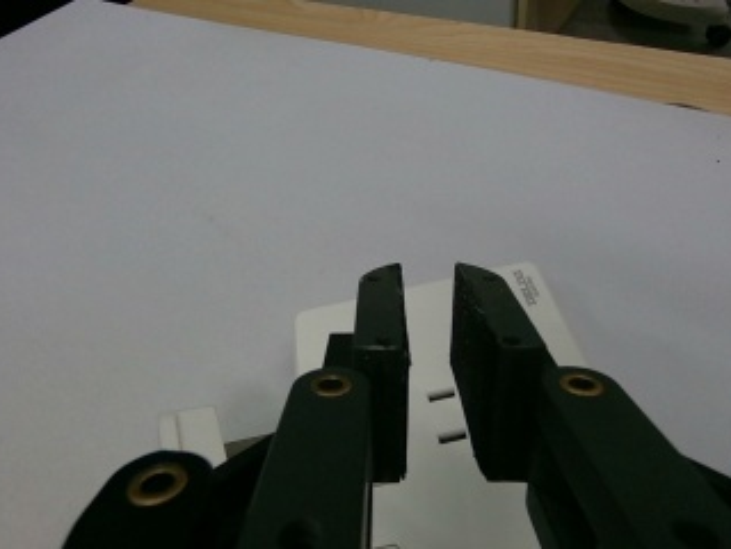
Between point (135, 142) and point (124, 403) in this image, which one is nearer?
point (124, 403)

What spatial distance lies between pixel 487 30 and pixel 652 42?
1390 millimetres

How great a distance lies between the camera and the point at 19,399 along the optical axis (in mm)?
197

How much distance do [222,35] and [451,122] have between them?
22.8 cm

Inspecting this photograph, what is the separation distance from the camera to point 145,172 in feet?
0.940

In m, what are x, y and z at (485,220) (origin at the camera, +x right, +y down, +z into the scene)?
(0.053, -0.024, 0.219)

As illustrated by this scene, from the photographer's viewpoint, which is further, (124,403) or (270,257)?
(270,257)

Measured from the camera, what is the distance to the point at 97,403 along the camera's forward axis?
0.190m

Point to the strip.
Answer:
[535, 300]

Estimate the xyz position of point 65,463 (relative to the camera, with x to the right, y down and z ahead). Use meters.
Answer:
(-0.104, 0.066, 0.176)

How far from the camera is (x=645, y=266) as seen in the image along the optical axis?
18.9 cm

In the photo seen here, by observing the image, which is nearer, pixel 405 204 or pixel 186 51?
pixel 405 204

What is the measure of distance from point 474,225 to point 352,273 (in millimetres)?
58

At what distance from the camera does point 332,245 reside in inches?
8.83

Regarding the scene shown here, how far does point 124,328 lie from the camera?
0.696 feet

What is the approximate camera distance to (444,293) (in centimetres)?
16.5

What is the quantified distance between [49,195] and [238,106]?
0.121m

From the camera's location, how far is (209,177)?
27.3cm
